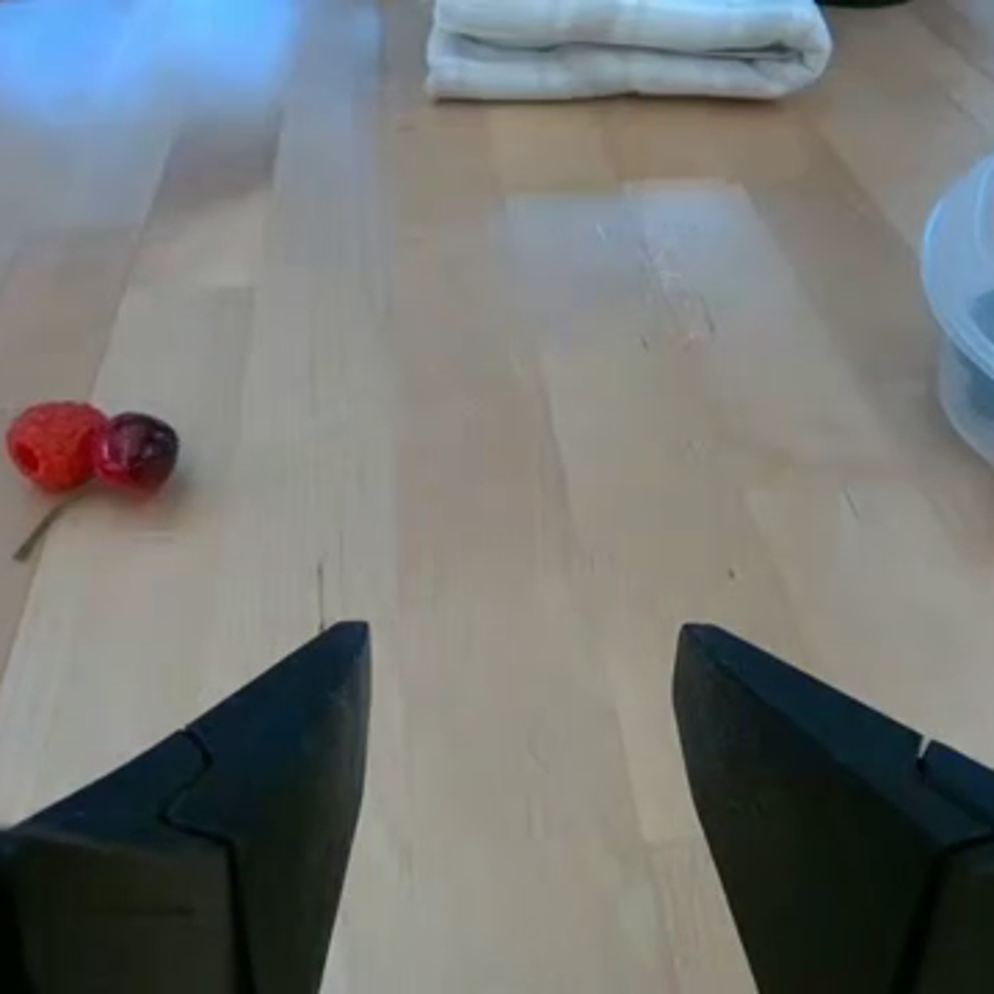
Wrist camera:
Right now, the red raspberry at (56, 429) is 17.7 centimeters from the gripper tips.
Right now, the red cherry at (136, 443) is 16.0 centimeters from the gripper tips.
